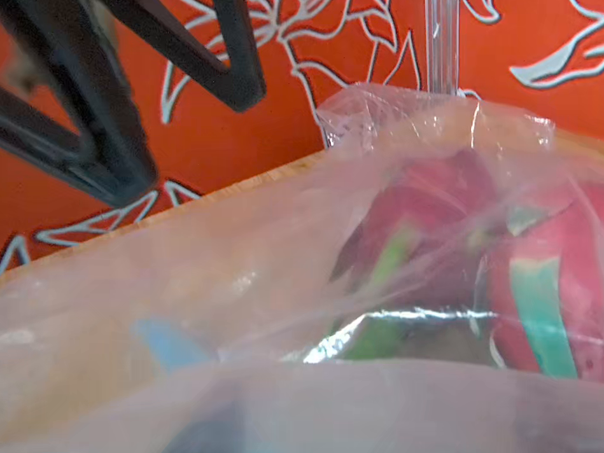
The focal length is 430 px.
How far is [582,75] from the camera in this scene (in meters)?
0.452

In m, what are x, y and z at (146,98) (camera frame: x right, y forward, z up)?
(-0.156, 0.468, 0.126)

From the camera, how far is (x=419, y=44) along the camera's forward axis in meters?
0.611

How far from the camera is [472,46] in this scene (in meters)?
0.583

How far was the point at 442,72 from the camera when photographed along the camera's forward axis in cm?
63.0

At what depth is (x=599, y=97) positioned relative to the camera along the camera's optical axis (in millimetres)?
443

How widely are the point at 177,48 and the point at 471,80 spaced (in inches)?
22.64

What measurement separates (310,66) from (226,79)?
416 millimetres

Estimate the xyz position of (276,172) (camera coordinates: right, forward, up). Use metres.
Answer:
(-0.026, 0.508, 0.061)

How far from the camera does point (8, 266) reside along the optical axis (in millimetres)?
474

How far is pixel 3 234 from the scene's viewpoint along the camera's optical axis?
0.461m

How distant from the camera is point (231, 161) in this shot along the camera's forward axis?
539mm

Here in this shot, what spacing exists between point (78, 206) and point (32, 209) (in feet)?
0.118

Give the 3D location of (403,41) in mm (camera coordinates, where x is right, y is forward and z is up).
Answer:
(151, 594, 258)

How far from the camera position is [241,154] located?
0.541 metres
